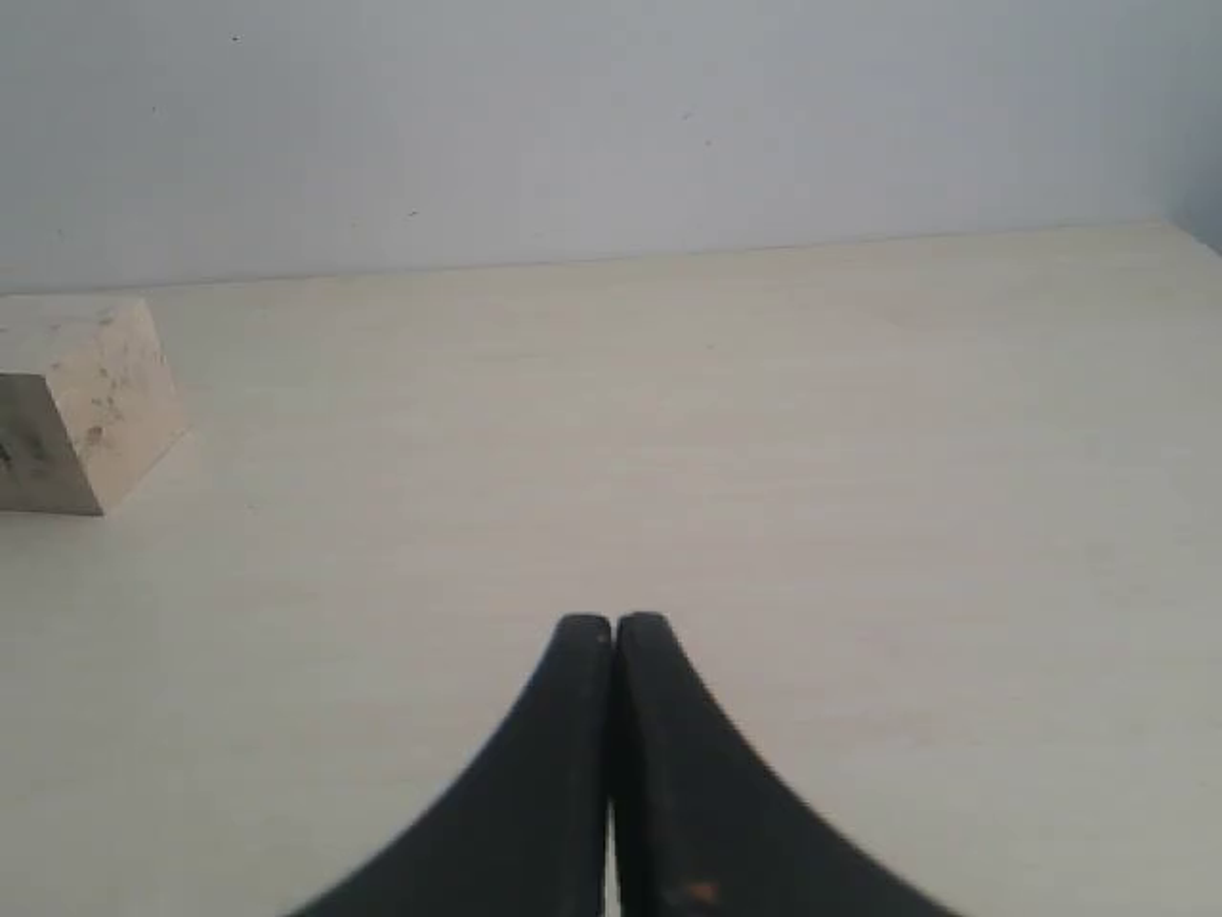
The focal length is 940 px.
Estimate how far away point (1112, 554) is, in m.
0.398
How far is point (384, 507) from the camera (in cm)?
44.8
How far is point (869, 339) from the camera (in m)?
0.563
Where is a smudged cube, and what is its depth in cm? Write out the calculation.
Location: (83, 405)
Edges: (91, 297), (91, 514)
Size in the image = 514 − 297 = 217 px
True size ≈ 10.6 cm
Distance from the camera = focal length × true size / size in the image = 940 × 10.6 / 217 = 45.9 cm
